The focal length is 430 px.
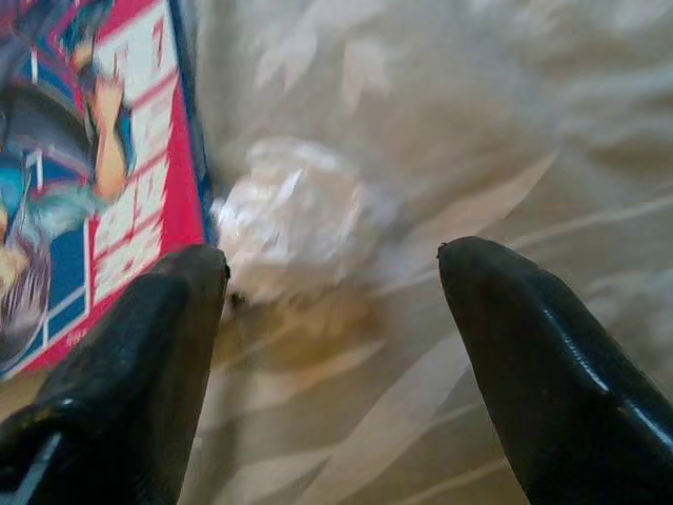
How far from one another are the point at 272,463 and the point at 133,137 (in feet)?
0.47

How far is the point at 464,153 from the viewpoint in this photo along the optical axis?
0.16 m

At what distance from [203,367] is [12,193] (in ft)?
0.52

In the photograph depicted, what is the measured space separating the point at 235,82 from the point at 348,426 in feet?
0.49

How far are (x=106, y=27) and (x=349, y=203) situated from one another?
153 millimetres

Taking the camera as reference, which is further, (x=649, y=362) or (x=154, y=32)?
(x=154, y=32)

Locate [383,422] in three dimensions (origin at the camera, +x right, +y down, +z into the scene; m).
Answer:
(0.015, 0.059, 0.144)

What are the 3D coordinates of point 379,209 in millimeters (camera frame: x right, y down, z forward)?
(15, -15, 155)

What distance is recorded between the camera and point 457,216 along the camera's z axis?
15.1cm

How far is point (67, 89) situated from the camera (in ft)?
0.64

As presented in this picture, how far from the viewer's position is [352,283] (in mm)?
151

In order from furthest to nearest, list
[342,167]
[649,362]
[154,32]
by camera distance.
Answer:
[154,32] → [342,167] → [649,362]

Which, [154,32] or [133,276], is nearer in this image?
[133,276]

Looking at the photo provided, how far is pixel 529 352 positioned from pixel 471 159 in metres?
0.10

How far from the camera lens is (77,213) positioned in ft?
0.58

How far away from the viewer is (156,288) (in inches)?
2.69

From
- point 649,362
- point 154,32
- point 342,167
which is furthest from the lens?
point 154,32

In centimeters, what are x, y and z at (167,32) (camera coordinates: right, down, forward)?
(-7.9, -10.1, 19.5)

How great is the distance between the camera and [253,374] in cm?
15.7

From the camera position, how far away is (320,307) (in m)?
0.15

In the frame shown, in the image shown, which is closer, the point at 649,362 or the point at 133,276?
the point at 649,362

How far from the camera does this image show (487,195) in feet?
0.49

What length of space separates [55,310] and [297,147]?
0.376 feet
